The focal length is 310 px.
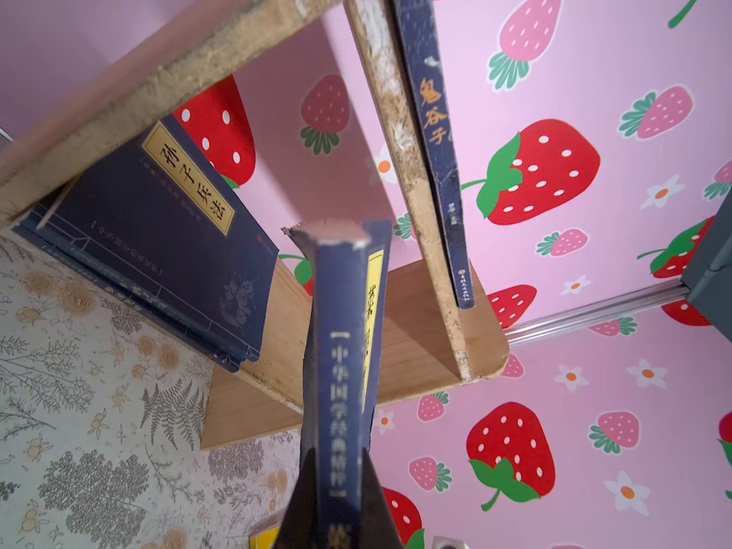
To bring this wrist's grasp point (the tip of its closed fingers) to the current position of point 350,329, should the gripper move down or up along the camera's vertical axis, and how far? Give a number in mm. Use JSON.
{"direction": "up", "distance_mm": 44}

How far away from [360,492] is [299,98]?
417 millimetres

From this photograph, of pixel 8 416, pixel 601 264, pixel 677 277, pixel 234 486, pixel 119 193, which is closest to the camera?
pixel 119 193

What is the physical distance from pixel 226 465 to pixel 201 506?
7.1 cm

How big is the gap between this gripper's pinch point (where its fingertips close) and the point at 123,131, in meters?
0.155

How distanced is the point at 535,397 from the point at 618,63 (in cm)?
59.1

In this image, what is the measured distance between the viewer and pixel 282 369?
355mm

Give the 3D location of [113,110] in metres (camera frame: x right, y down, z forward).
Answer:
(-0.107, -0.065, 0.123)

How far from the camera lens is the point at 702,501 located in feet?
1.791

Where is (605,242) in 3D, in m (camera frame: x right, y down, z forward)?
(0.461, -0.056, 0.644)

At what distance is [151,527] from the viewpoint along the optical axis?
35.3 cm

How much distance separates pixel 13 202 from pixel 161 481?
39.5 centimetres

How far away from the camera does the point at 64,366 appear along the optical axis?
1.048ft

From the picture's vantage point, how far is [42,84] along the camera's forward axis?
0.331 meters

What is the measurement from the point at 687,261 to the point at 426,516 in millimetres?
746

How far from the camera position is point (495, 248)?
2.037 feet

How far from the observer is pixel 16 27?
0.296m

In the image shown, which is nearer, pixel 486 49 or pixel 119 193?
pixel 119 193

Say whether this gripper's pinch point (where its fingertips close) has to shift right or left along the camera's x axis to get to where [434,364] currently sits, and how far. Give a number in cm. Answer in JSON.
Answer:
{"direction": "right", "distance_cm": 9.4}

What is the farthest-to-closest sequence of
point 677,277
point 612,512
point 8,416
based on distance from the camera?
point 677,277 > point 612,512 > point 8,416

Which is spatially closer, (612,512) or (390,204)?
(390,204)

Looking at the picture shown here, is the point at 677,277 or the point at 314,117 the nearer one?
the point at 314,117

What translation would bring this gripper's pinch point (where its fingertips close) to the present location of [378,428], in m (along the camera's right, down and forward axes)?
(0.036, 0.323, 0.700)

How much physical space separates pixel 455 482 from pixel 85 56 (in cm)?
89.0

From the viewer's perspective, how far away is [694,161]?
0.543 meters

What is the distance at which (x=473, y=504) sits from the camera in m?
0.636

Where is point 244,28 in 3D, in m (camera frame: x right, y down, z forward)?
(-0.045, -0.084, 0.111)
